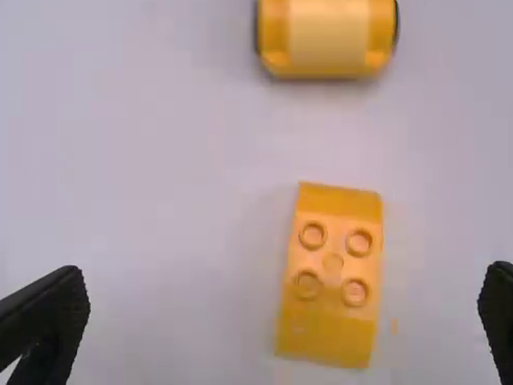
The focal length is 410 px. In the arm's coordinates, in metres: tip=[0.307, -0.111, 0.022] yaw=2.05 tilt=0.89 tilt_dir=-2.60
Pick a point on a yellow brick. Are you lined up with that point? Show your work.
Yellow brick: pixel (330, 277)
Going straight down, the gripper lands at: (295, 296)
Gap right in the image ~ 0.011 m
Gap up in the image ~ 0.007 m
Image right, in the arm's axes = (cos(yaw), sin(yaw)) = (cos(2.05), sin(2.05)) = (-0.461, 0.887)
Image up, in the arm's axes = (-sin(yaw), cos(yaw)) = (-0.887, -0.461)
Move = gap right * image right + gap up * image up = 0.011 * (-0.461, 0.887) + 0.007 * (-0.887, -0.461) = (-0.011, 0.007) m
Goal = tip + move = (0.307, -0.111) + (-0.011, 0.007) = (0.296, -0.104) m
Distance to move = sqrt((-0.011)**2 + 0.007**2) = 0.013 m
Lined up (within 0.02 m)? 0.013 < 0.02, so yes
